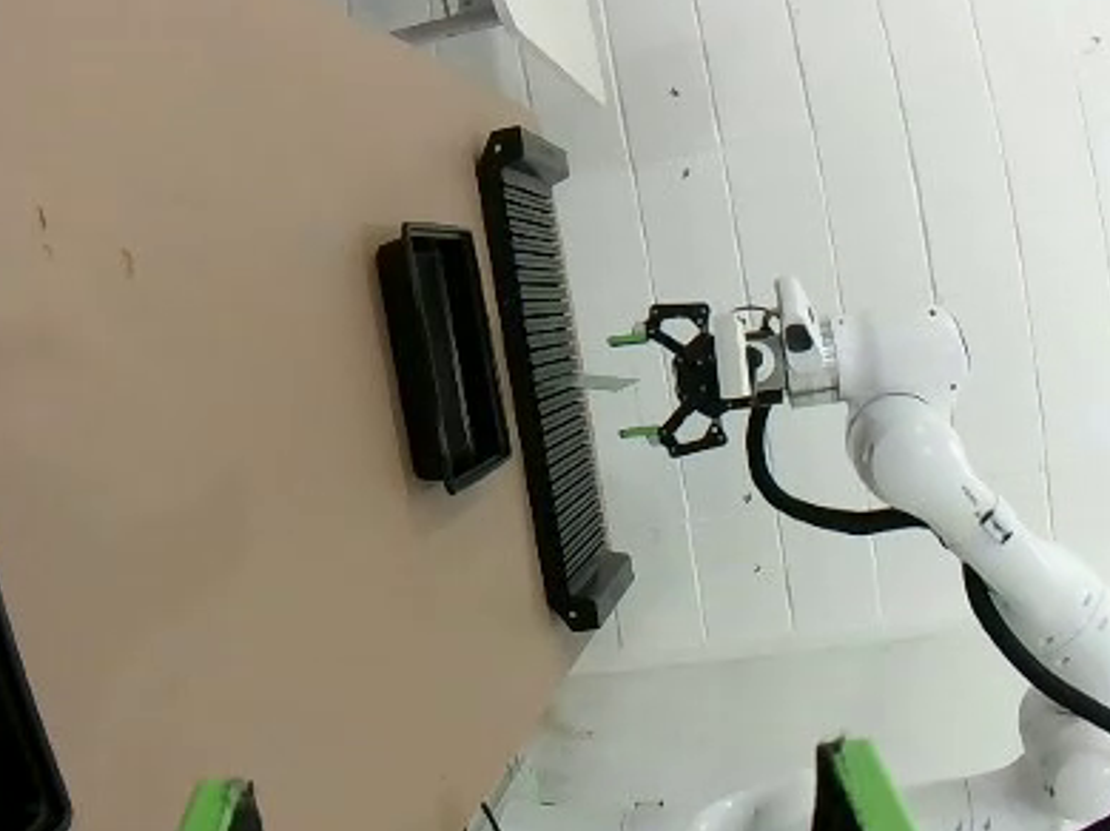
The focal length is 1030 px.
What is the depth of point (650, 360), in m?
2.12
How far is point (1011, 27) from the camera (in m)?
1.80
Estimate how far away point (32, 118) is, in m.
0.36
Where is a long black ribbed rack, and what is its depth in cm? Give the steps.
Location: (587, 576)
Opposite edges: (514, 130), (595, 628)
Apparent span = sqrt((595 - 514)^2 + (628 - 130)^2) = 505 px
Real span: about 47.0 cm
Distance from the camera = focal length * real span / apparent span = 1030 * 47.0 / 505 = 95.9 cm
